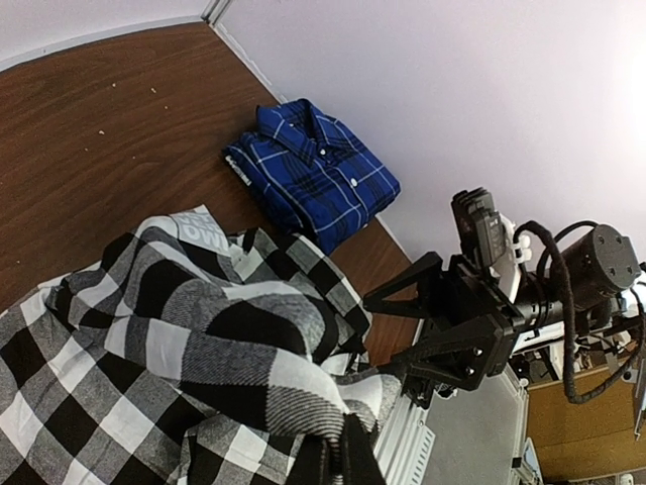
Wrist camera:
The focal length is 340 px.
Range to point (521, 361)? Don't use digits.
Thirty-five inches.
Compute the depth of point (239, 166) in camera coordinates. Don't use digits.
Seventeen inches.
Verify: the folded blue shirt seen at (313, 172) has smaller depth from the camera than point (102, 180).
No.
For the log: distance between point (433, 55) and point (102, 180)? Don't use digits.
Twenty inches.
